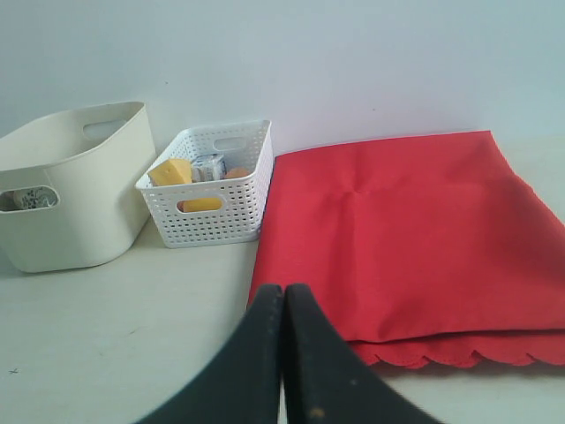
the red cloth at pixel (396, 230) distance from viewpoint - 19 in
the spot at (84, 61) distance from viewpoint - 26 in
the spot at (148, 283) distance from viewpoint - 19 in
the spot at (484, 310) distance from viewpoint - 14 in
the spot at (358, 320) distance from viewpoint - 14 in
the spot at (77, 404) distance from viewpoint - 14 in
